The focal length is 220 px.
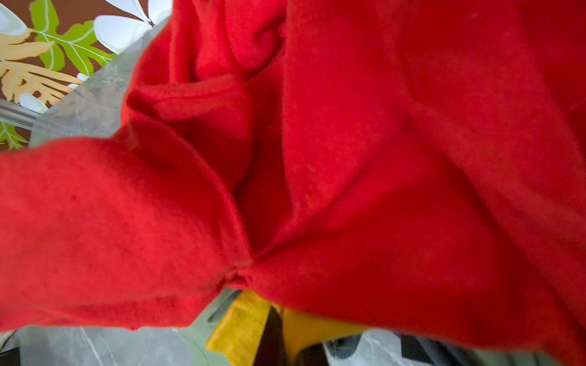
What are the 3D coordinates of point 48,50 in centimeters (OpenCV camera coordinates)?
(-48.6, -24.6, 43.0)

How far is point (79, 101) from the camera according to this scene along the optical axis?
17.43 inches

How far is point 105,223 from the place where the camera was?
0.08 meters

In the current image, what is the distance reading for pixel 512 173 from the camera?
3.33 inches

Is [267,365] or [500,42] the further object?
[500,42]

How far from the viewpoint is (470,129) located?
0.09 meters

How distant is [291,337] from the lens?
0.234 feet

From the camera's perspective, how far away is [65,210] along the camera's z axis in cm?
7.6

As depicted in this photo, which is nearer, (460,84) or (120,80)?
(460,84)

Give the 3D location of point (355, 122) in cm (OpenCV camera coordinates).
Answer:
(2.5, -2.3, 9.1)

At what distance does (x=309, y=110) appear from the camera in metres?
0.09

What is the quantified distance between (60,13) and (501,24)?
59.6 cm

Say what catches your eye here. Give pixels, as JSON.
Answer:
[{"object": "yellow cloth", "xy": [240, 328]}, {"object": "red cloth", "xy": [347, 161]}]

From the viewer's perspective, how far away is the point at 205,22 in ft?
0.41

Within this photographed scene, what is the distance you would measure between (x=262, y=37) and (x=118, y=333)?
344 mm

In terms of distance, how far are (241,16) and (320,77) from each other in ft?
0.21

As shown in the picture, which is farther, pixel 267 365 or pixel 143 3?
pixel 143 3

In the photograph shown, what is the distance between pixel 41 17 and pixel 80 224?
21.49 inches
